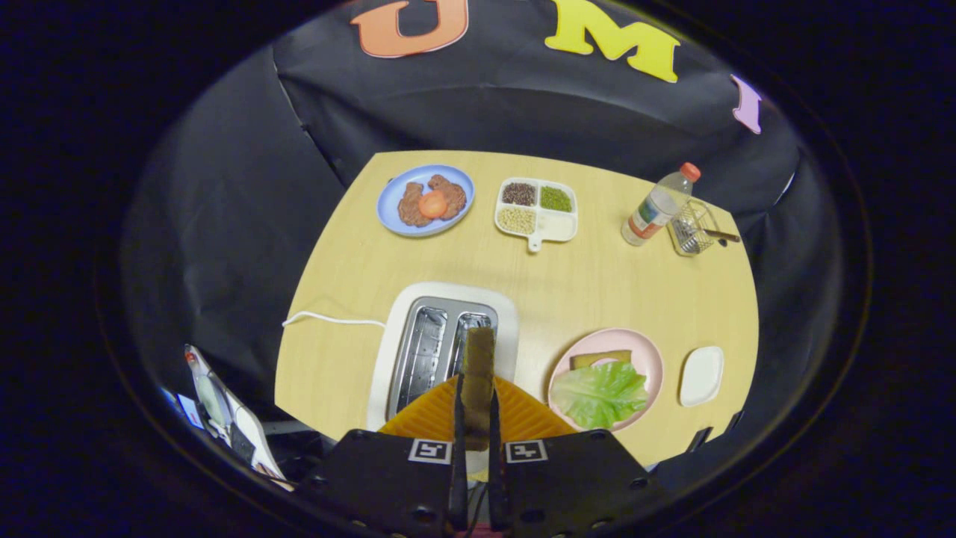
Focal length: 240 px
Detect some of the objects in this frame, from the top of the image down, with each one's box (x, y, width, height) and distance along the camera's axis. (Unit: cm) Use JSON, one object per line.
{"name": "clear plastic bottle", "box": [621, 162, 80, 84], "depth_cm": 26.7}
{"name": "blue plate", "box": [377, 164, 98, 73], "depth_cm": 45.7}
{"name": "brown meat patty", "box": [428, 174, 39, 46], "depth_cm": 45.3}
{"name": "white divided tray", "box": [494, 178, 84, 75], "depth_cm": 42.7}
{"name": "brown meat patty", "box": [398, 182, 34, 45], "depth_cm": 44.0}
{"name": "tomato slice", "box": [418, 191, 30, 28], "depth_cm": 43.8}
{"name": "pink plate", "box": [548, 328, 115, 103], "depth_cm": 31.5}
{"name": "green lettuce leaf", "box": [550, 362, 98, 67], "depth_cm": 27.9}

